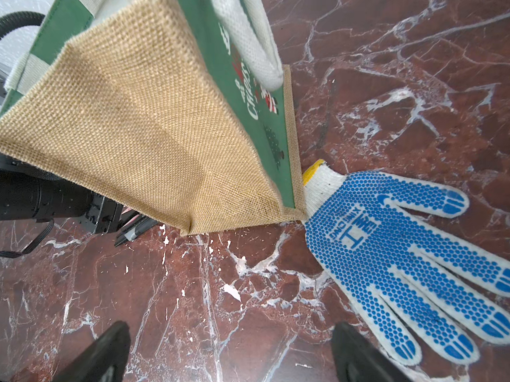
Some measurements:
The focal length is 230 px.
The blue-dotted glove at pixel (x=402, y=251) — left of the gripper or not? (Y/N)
N

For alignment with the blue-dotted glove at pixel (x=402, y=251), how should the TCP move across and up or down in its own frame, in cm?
right: 17.6 cm, down: 5.7 cm

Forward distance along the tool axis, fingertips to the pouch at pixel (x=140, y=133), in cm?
13.4 cm

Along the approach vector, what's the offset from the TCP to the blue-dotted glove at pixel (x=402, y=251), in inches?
4.9 in

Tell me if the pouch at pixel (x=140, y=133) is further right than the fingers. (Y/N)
N

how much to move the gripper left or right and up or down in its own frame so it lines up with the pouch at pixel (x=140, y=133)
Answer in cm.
left: 7.7 cm, up: 5.1 cm

